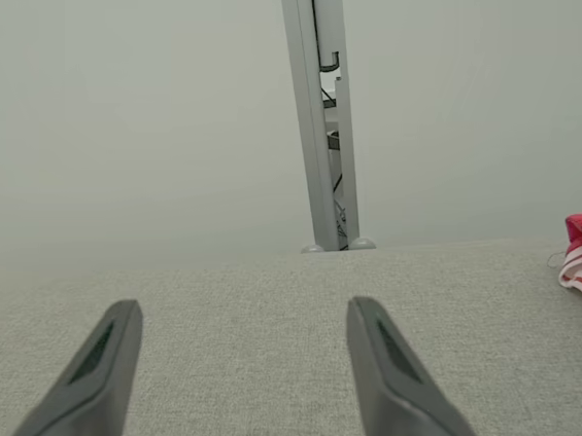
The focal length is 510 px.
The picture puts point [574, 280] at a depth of 34.8 cm.
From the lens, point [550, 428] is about 24.0 cm away.
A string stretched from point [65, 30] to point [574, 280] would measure 67.0 cm.
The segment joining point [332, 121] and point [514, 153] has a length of 24.1 cm.
